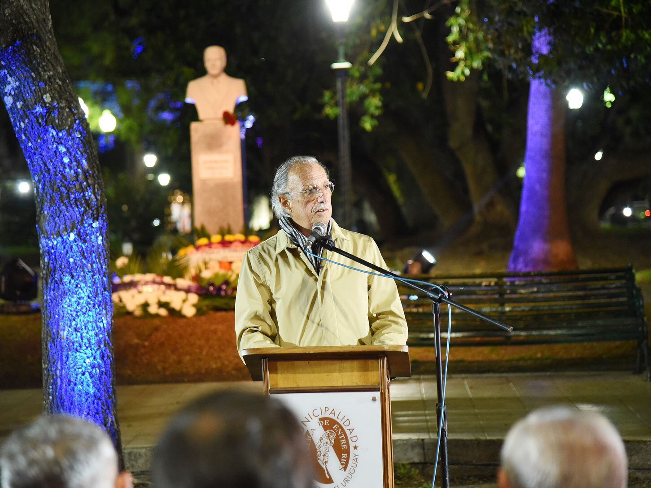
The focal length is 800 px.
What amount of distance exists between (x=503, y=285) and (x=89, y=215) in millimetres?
5187

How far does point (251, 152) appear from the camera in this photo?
2724cm

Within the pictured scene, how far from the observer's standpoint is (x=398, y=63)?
767 inches

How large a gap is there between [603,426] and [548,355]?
24.0 ft

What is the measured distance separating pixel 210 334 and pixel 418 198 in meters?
22.1

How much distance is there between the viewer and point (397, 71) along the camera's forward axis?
19.7 m

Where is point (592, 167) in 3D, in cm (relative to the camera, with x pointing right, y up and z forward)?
(652, 186, 1958)

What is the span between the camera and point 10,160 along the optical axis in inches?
1578

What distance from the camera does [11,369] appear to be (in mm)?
9138

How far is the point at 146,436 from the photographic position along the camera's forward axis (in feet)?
21.6

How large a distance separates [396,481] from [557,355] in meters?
3.60

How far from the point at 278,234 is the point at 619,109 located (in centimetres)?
1718

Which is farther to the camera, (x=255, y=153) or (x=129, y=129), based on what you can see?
(x=129, y=129)

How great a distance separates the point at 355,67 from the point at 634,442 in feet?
35.1

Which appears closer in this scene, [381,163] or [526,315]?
[526,315]

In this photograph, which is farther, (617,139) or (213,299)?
(617,139)

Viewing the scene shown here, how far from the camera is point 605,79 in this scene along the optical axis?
476 inches

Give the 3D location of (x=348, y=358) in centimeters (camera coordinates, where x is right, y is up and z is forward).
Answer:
(11, -55, 386)

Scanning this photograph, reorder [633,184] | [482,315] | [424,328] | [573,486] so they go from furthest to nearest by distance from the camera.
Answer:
[633,184] → [424,328] → [482,315] → [573,486]

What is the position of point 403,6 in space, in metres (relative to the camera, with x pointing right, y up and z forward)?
(1.59, 4.84, 16.40)

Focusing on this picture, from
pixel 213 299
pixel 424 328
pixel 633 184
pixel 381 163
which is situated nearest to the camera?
pixel 424 328

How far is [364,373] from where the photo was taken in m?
3.88

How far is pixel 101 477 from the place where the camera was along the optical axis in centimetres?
196
